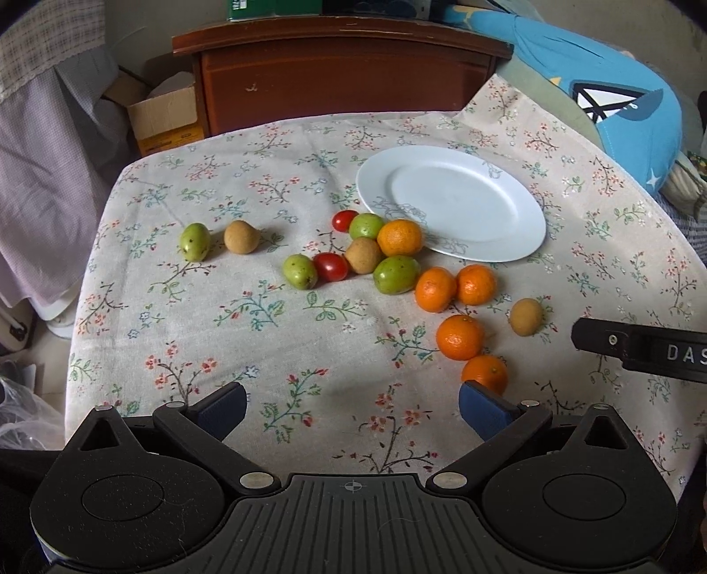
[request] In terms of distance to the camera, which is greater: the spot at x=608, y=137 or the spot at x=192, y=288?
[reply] the spot at x=608, y=137
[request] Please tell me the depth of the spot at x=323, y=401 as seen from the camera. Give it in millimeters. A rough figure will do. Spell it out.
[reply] one hundred ninety-five millimetres
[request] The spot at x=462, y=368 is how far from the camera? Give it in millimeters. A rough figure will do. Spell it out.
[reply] one hundred ninety-nine millimetres
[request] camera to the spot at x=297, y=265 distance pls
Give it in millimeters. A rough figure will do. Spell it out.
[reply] two hundred thirty-two millimetres
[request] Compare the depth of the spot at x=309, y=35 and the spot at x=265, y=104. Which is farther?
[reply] the spot at x=265, y=104
